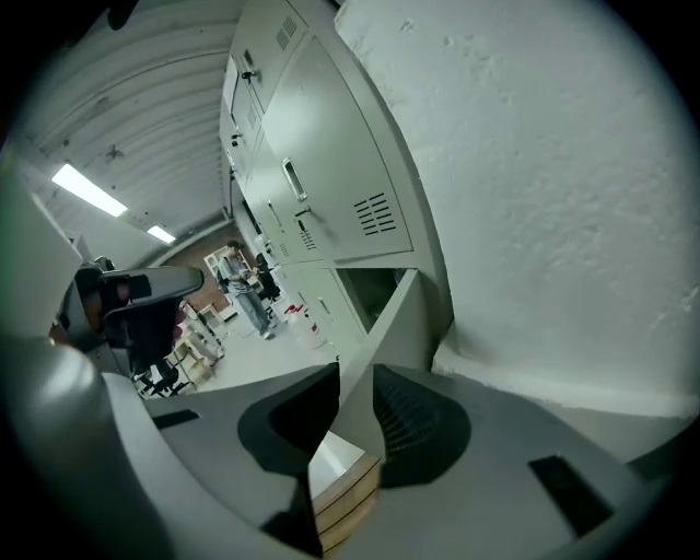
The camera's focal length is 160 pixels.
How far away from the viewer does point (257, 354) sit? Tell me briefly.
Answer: 2.24 m.
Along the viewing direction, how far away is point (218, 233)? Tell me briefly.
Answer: Roughly 4.13 m.
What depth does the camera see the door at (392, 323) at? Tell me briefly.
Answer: It's 0.21 m away.
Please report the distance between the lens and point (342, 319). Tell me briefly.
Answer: The camera is 0.69 m from point (342, 319).
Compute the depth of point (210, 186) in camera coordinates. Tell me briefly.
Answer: 2.58 m from the camera.
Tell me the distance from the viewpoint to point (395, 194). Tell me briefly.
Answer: It's about 0.22 m away.
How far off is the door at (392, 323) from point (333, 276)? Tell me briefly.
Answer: I get 0.33 m.
